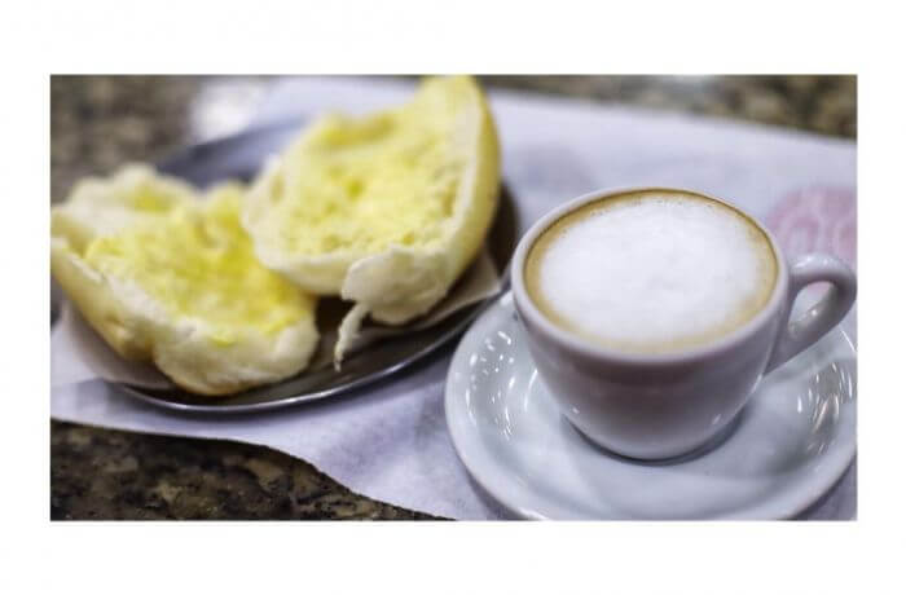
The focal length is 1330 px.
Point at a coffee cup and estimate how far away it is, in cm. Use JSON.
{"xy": [663, 314], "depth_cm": 43.0}
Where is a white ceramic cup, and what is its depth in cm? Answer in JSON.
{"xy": [678, 378], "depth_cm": 42.4}
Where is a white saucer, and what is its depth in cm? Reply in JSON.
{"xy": [620, 488], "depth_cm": 46.1}
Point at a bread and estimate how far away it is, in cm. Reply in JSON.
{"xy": [382, 203], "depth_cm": 57.7}
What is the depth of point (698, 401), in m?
0.436
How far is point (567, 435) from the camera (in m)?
0.481
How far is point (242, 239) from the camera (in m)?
0.594
